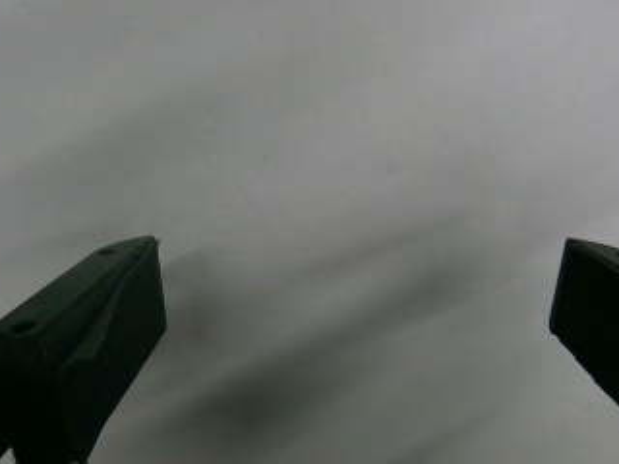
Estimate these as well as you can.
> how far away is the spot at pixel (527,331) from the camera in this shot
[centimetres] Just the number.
11.6
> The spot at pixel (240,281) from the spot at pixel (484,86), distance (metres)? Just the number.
0.080
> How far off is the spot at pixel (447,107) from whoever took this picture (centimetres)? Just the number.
10.7
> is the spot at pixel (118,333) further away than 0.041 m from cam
Yes
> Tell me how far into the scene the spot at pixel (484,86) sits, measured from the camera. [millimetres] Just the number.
107
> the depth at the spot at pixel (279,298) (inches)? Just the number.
4.3
